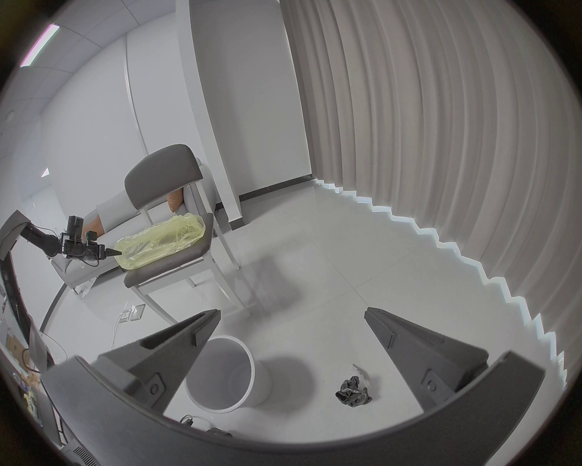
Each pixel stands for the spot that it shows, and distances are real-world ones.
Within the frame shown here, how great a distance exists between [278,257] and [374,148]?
1.084 metres

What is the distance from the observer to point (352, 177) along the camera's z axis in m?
1.477

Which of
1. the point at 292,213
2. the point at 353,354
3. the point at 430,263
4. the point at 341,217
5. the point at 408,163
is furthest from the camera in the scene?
the point at 292,213

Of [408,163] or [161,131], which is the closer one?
[408,163]

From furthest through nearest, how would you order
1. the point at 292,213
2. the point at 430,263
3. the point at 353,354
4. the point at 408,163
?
1. the point at 292,213
2. the point at 408,163
3. the point at 430,263
4. the point at 353,354

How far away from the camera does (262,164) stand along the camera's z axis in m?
1.931

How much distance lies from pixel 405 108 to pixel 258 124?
5.264 feet

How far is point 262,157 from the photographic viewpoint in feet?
6.215

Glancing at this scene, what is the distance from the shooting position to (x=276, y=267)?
94.8 cm

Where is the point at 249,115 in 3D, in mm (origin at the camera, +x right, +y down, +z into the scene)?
(-502, -1416, 1592)

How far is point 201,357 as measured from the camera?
378 millimetres

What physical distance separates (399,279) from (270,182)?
1869 millimetres

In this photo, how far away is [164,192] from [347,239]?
108.9 cm

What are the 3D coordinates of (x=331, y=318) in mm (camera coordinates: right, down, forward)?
(174, 367, 621)

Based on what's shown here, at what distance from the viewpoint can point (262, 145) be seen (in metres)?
1.816

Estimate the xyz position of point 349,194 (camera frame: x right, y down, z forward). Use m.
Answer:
(0.630, -0.425, 1.621)

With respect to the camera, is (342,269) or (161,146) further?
(161,146)

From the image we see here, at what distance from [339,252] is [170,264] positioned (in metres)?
0.862

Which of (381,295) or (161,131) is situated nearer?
(381,295)

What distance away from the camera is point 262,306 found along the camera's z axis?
0.734 metres

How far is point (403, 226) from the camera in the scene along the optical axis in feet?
3.329

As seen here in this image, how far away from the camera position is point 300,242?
110.2 cm

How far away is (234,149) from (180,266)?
68.14 inches
